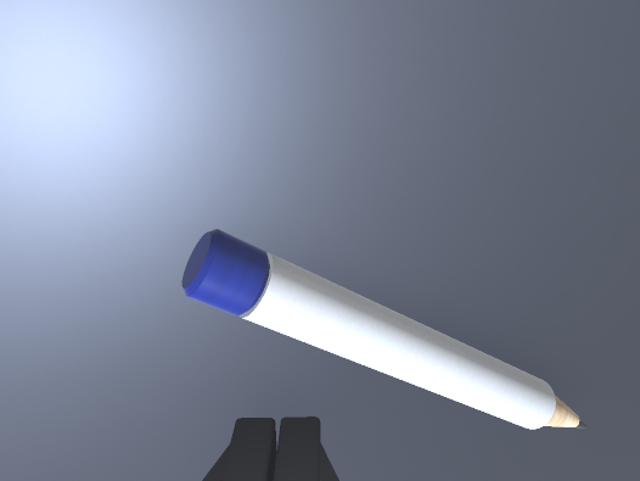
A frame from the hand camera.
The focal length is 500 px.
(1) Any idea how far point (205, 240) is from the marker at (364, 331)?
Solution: 31mm
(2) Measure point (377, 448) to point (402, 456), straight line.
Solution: 8mm
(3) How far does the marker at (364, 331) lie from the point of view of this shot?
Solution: 86mm
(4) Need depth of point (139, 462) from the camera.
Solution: 115mm
